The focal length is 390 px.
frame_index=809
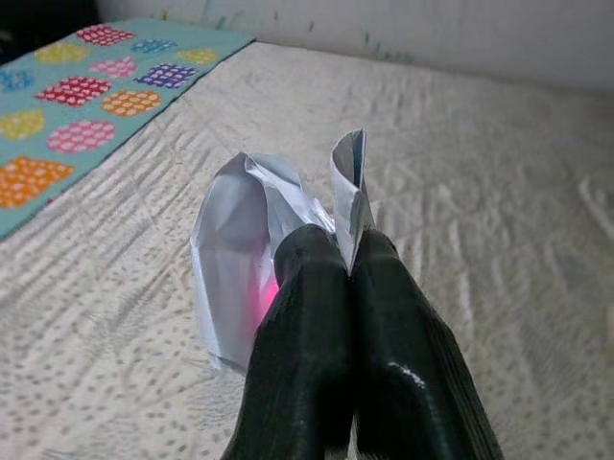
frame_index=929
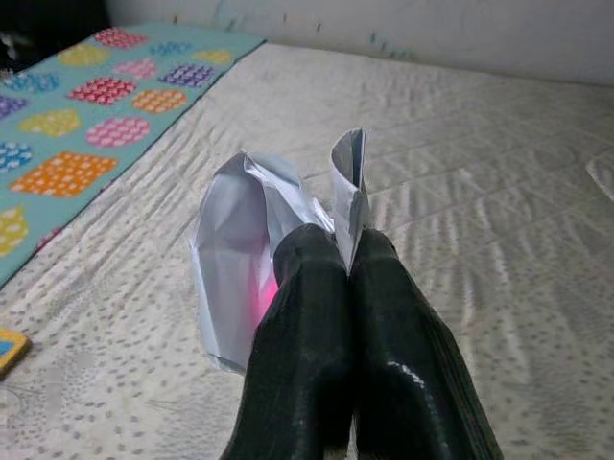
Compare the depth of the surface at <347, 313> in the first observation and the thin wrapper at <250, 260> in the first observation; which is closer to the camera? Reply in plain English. The nearer one is the surface at <347, 313> in the first observation.
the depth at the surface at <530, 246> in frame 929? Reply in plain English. Its depth is about 61.0 cm.
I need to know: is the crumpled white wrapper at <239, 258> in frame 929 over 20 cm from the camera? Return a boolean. false
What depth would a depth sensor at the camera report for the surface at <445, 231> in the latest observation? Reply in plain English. The surface at <445, 231> in the latest observation sits about 62.3 cm away.
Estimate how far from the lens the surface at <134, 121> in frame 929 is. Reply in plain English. Maybe 83.9 cm.
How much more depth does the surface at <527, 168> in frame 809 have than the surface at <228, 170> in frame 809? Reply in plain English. Roughly 65.3 cm farther from the camera.
